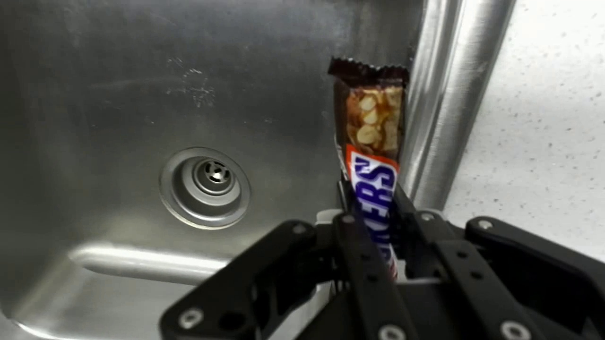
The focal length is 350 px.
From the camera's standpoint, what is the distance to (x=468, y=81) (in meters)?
0.235

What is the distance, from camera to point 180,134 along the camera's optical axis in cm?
33.1

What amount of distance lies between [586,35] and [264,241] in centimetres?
24.2

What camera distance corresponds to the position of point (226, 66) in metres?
0.293

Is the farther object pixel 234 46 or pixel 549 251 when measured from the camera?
pixel 234 46

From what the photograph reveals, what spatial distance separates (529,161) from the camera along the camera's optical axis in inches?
10.19

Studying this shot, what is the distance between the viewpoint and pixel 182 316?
84 mm

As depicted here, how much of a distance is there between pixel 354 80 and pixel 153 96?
0.786ft

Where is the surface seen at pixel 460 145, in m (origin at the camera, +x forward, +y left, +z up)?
(0.256, -0.115, 0.019)

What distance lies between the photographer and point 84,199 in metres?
0.374

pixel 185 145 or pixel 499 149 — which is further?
pixel 185 145

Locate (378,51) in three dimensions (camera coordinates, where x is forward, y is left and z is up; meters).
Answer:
(0.246, -0.052, 0.085)

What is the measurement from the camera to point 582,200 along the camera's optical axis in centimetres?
27.1

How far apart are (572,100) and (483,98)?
2.32 inches

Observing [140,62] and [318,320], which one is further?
[140,62]

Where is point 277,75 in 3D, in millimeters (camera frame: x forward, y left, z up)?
(287, 23, 79)

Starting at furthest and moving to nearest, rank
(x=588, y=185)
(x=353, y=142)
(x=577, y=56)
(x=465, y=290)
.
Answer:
1. (x=588, y=185)
2. (x=577, y=56)
3. (x=353, y=142)
4. (x=465, y=290)

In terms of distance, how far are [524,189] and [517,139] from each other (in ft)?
0.146

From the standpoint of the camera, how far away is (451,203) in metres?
0.279

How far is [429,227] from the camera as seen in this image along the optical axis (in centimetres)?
12.4

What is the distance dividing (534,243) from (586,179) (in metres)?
0.205

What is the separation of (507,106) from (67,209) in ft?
1.405

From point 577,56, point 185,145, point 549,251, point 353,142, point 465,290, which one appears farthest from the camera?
point 185,145
